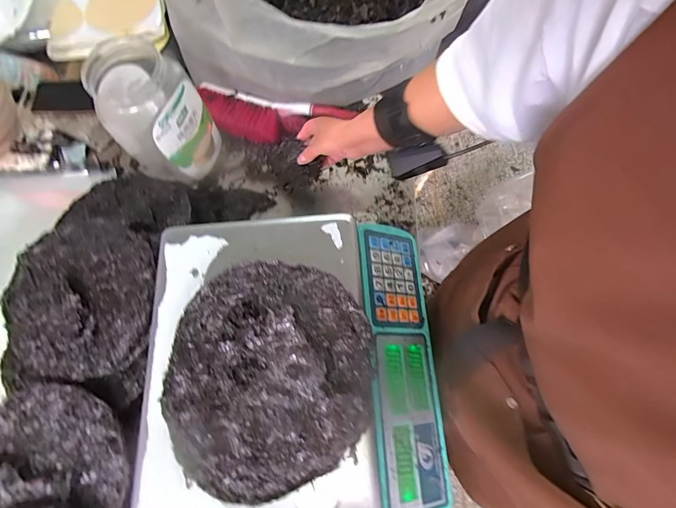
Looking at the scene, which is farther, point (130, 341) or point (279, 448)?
point (130, 341)

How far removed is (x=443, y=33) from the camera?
62.5 centimetres

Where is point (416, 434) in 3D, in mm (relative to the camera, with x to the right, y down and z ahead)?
(85, 196, 396)

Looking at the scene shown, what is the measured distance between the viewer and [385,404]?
0.393m

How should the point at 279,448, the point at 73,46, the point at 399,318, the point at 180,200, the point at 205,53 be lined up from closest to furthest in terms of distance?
the point at 279,448
the point at 399,318
the point at 180,200
the point at 205,53
the point at 73,46

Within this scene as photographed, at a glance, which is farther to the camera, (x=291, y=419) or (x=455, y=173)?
(x=455, y=173)

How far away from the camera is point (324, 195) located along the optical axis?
2.241ft

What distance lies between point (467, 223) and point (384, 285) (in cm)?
102.8

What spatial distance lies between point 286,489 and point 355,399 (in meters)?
0.099

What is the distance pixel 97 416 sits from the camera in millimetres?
435

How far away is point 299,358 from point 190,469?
0.142 meters

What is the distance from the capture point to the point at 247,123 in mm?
687

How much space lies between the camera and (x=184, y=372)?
0.358 metres

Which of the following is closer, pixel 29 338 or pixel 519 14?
pixel 519 14

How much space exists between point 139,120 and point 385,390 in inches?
20.17

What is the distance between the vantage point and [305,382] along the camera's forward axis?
1.109 feet

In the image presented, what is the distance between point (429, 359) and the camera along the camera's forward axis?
44.3 centimetres

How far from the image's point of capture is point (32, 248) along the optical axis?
19.40 inches

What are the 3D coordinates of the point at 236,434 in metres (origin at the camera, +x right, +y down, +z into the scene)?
(-0.091, 0.162, 0.328)

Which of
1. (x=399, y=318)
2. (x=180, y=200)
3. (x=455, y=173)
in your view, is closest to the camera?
(x=399, y=318)

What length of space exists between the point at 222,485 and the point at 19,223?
74.6 centimetres

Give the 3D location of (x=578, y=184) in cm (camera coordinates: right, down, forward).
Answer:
(11.9, -3.4, 18.0)

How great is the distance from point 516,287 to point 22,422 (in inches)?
22.70
